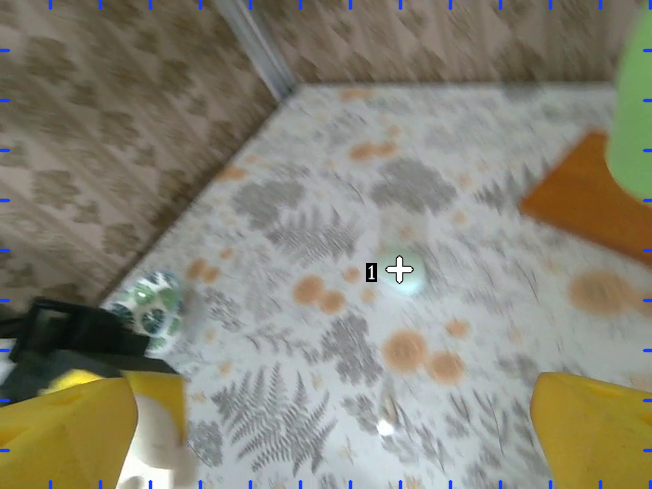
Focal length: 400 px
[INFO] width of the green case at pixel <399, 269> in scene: 5.8 centimeters
